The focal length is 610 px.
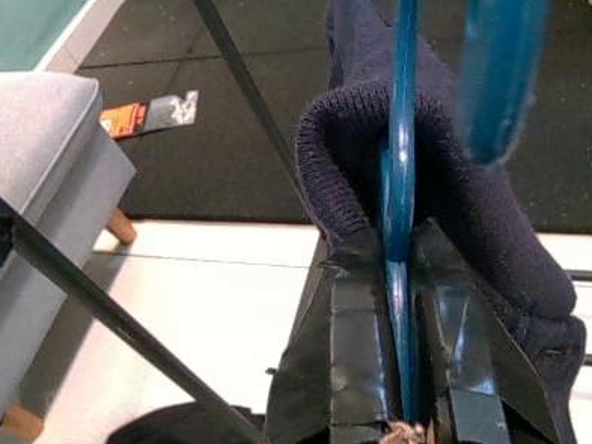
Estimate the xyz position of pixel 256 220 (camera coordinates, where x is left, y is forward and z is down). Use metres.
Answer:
(0.063, 1.001, -0.003)

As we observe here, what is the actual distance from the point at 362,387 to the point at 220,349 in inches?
34.01

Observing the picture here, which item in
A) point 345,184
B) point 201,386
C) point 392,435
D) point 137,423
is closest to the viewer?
point 392,435

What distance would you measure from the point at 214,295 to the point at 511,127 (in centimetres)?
91.6

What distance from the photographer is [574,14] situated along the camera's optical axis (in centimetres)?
100.6

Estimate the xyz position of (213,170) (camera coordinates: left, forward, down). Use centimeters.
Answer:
(14.6, 108.2, -9.2)

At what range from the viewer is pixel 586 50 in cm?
95.5

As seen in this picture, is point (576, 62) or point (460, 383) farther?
point (576, 62)

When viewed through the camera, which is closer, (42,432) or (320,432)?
(320,432)

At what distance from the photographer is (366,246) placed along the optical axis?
8.9 centimetres

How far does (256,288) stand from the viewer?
37.23 inches

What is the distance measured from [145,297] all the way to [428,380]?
0.972 m

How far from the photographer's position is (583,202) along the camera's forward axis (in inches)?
32.08

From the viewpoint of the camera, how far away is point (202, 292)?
38.25 inches

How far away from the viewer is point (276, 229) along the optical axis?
0.988 meters

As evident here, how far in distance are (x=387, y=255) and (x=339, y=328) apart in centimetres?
1.8

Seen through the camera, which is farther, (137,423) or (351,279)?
(137,423)

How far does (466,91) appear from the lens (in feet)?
0.233

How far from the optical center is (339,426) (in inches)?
2.51

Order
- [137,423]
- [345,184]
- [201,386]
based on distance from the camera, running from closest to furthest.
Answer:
[345,184] < [201,386] < [137,423]

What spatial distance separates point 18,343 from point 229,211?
0.369 m

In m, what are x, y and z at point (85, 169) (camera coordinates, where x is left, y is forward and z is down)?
(0.301, 0.877, -0.076)

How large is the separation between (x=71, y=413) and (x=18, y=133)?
0.419 meters
